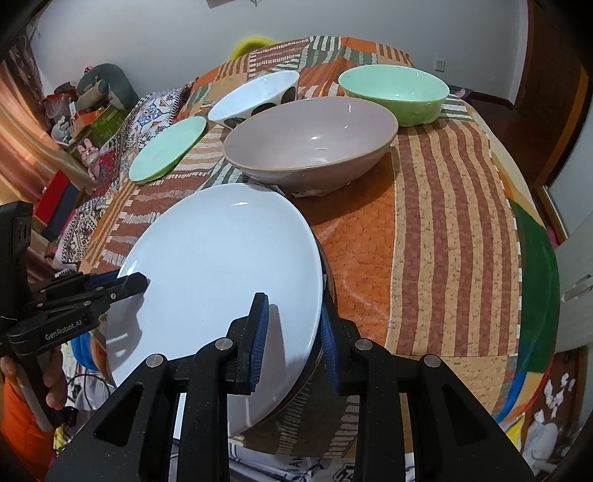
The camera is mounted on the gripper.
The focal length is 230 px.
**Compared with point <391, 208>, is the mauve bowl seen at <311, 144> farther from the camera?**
Yes.

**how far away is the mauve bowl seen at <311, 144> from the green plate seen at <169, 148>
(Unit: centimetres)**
31.4 centimetres.

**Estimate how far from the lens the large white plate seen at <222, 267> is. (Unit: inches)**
6.3 inches.

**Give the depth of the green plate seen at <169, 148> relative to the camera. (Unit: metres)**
0.379 metres.

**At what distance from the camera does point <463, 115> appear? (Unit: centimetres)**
21.1 centimetres.

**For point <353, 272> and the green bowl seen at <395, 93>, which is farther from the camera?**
The green bowl seen at <395, 93>.

